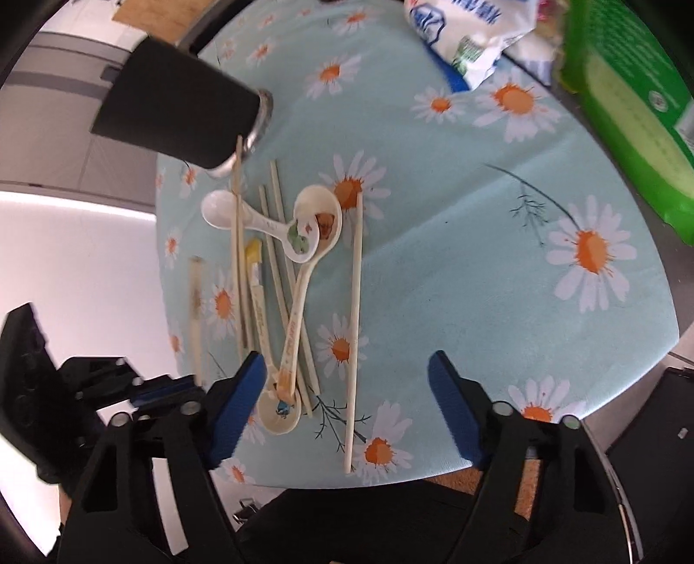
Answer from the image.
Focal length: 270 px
closest between the single chopstick near column 356, row 303 and point column 130, row 282: single chopstick near column 356, row 303
estimated depth of point column 503, row 150 (cm): 12.0
point column 363, row 485 camera distance (cm): 15.7
distance from the single chopstick near column 356, row 303 to point column 322, row 182 (cm): 9.2
point column 363, row 485 distance from point column 503, row 150 (cm): 24.2
viewer distance to point column 459, row 294 (cm): 13.5
